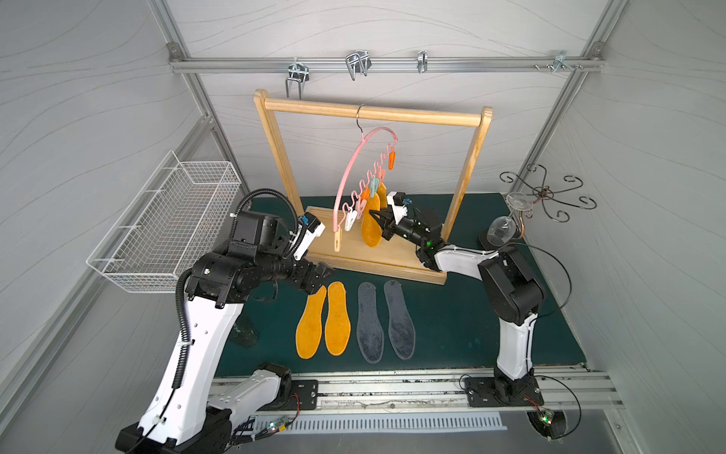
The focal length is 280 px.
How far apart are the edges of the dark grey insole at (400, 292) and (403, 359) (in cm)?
20.4
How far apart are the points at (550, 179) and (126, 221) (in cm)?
112.4
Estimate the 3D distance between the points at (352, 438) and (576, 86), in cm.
121.4
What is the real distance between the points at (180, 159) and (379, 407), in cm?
87.5
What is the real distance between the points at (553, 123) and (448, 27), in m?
0.513
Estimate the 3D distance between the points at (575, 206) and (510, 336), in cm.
42.6
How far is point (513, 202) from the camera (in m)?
0.760
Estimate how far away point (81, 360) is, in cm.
53.0
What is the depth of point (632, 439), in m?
0.707
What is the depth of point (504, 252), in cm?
57.4
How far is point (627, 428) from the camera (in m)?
0.722
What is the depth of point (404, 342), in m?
0.838
